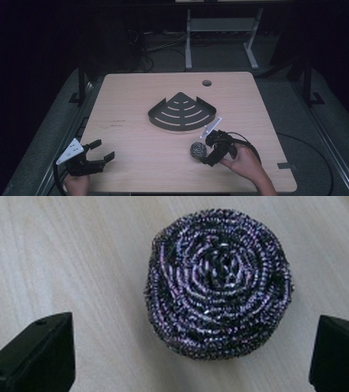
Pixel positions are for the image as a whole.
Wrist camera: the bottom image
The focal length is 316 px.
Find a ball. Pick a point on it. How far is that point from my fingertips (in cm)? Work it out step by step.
Where the fingertips would meet: pixel (186, 324), depth ≈ 11.2 cm
Ball: pixel (219, 292), depth ≈ 11.5 cm
Forward = object depth - fingertip depth = 11.5 - 11.2 = 0.3 cm
Right of the fingertips ≈ 1.2 cm
Down from the fingertips ≈ -1.1 cm
Distance = √(forward² + right² + down²) = √(0.3² + 1.2² + (-1.1)²) = 1.7 cm
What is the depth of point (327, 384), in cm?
8.2
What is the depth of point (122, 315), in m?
0.15
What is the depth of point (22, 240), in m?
0.16
